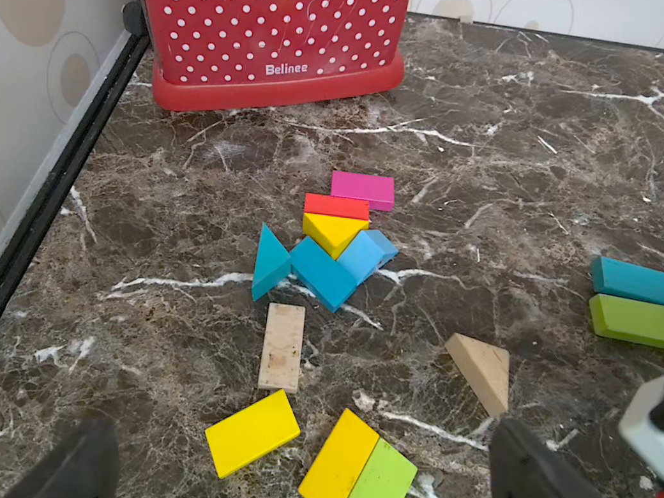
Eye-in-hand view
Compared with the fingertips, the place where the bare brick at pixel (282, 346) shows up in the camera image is higher.
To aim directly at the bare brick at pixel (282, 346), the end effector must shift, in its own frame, down.
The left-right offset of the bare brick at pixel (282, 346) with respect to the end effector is 1.1cm to the left.
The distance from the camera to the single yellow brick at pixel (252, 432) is 29.7cm.
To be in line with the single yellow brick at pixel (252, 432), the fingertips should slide 3.1cm to the left.
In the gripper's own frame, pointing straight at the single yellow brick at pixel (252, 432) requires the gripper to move down.
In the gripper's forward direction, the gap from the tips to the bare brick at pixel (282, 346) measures 18.4cm.
